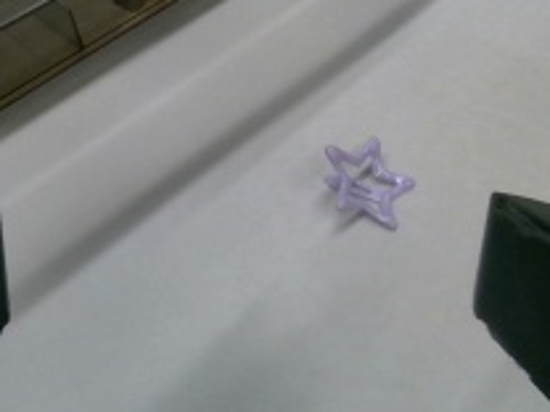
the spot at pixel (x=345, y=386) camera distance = 15 centimetres.
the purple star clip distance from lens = 18 centimetres.
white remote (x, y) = Not in this picture.
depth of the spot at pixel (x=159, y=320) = 16 centimetres.
